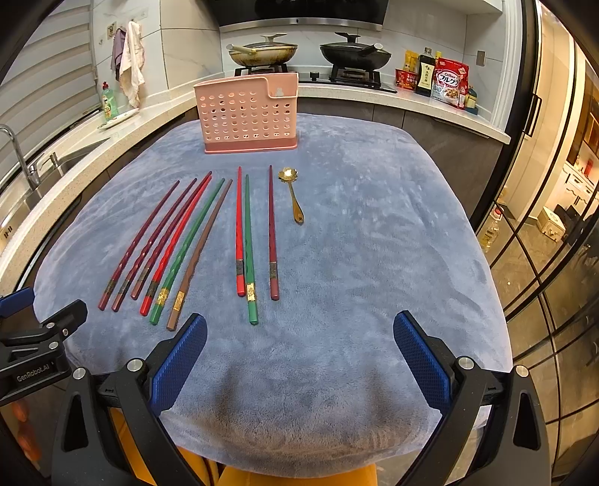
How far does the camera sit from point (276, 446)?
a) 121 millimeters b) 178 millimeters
a) 121 millimeters
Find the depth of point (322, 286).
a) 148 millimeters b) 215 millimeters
b) 215 millimeters
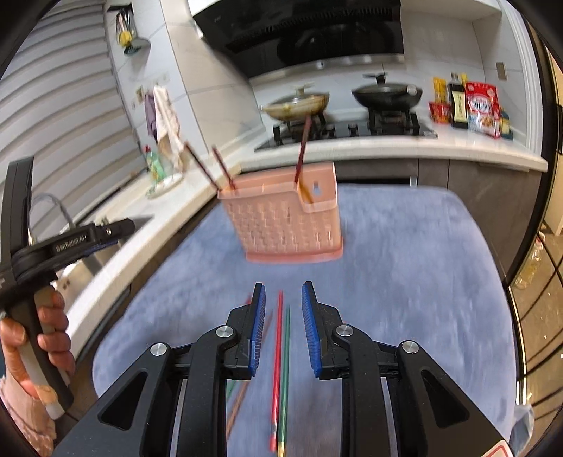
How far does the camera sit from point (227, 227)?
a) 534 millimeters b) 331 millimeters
a) 534 millimeters
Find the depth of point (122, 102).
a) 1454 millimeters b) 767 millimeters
b) 767 millimeters
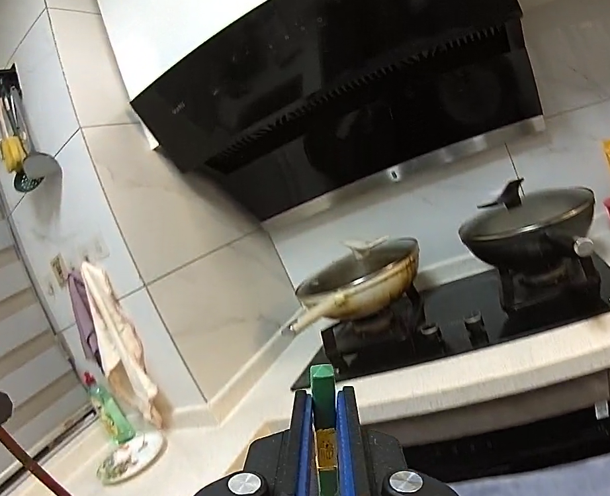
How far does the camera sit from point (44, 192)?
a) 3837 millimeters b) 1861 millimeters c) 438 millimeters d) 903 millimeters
d) 903 millimeters
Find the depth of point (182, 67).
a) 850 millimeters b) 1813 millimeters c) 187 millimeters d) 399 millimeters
a) 850 millimeters
